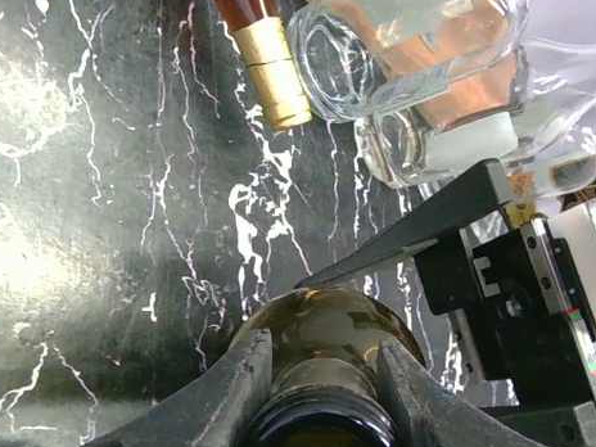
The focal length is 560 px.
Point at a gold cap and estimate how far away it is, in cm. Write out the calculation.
Position in the image: (260, 39)
Edges: (255, 23), (292, 125)
Size in pixels = √((292 - 255)² + (125 - 23)²) = 109 px
Real size ≈ 6.1 cm
Depth = focal length × real size / size in pixels = 560 × 6.1 / 109 = 31.3 cm
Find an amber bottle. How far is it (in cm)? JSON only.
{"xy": [279, 100], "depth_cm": 33.5}
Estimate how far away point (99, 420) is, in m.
0.278
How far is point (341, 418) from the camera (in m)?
0.106
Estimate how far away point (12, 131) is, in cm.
26.1
